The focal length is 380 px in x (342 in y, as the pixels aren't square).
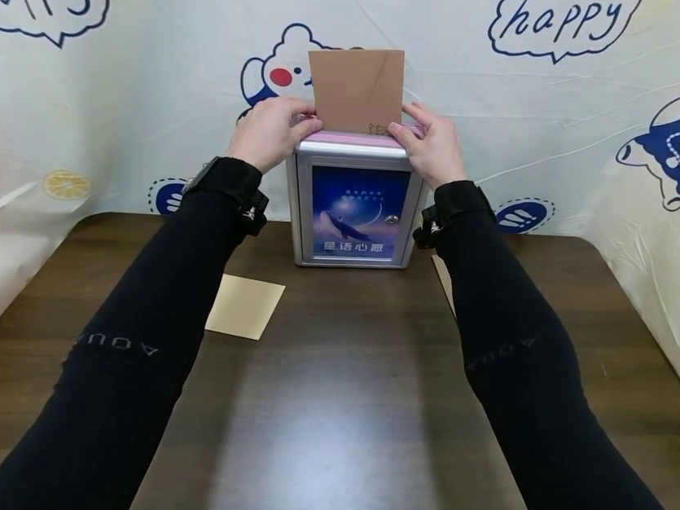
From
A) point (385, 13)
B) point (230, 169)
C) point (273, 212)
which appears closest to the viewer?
point (230, 169)

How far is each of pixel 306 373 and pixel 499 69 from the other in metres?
0.538

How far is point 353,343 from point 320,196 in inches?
9.83

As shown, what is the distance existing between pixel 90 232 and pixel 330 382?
544 millimetres

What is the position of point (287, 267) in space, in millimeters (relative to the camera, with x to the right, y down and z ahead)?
(-92, 24, 699)

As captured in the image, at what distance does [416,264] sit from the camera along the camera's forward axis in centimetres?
72.1

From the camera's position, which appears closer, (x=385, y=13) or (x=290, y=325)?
(x=385, y=13)

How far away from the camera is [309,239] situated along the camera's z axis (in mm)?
633

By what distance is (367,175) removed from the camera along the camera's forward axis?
0.512 m

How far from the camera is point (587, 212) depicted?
0.737 meters

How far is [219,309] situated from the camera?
0.614 meters

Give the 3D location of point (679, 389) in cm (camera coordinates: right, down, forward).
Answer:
(52.5, 23.3, 53.9)

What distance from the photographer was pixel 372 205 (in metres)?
0.563

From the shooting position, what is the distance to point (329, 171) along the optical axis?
0.512 meters

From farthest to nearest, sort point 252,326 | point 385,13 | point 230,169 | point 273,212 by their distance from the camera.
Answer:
1. point 273,212
2. point 252,326
3. point 385,13
4. point 230,169

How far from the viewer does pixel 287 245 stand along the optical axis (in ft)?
2.427

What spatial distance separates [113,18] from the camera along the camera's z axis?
467mm

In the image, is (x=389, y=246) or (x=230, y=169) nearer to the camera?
(x=230, y=169)

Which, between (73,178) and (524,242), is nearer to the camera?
(73,178)

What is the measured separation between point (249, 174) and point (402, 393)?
0.377m

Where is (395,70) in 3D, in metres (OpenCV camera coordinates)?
(0.067, -0.246, 0.441)

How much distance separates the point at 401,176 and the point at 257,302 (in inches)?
12.50

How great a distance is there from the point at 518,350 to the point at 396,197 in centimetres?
32.9
